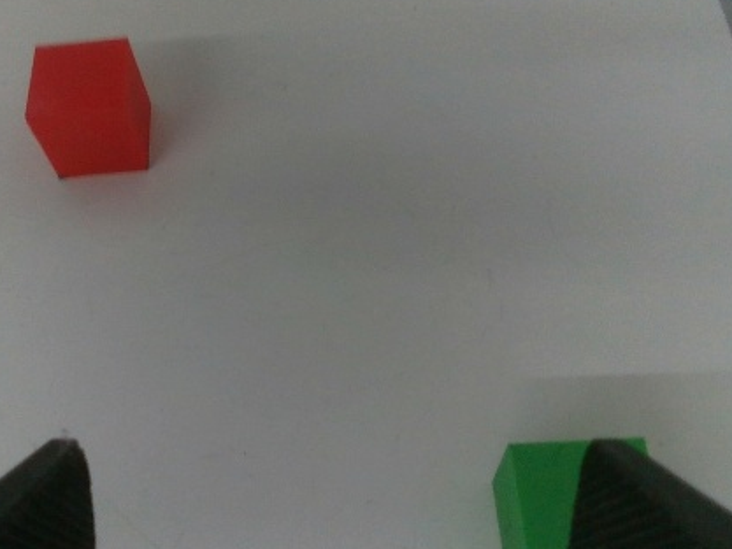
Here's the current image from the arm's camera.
the red cube at (88, 107) distance from lens	39 cm.
range point (60, 234) to the red cube at (88, 107)	7 cm.
est. distance point (20, 409) to point (636, 500)	33 cm.
nearer item, point (257, 237) vs point (595, 534)	Point (595, 534).
point (107, 90) range from camera	40 cm.
point (60, 234) depth (from camera)	41 cm.
point (20, 409) distance from lens	36 cm.
